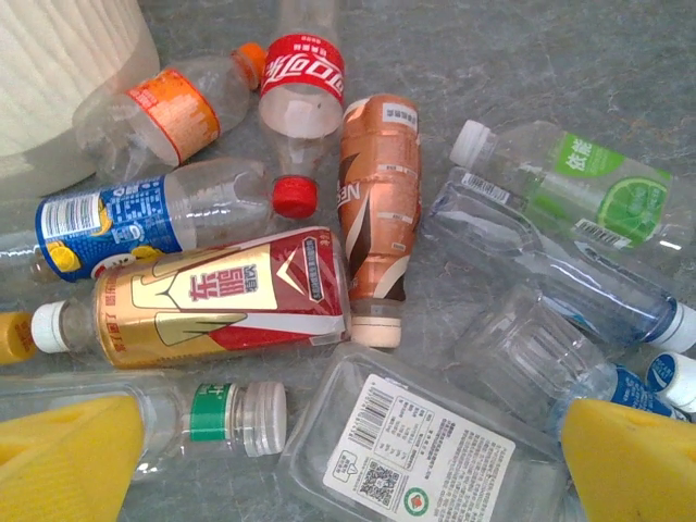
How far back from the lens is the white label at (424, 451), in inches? 8.7
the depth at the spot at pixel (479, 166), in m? 0.303
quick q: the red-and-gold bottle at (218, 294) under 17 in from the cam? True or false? True
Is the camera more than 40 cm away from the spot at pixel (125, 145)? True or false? False
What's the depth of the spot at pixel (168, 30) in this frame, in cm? 38.3
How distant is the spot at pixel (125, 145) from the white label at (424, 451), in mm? 264
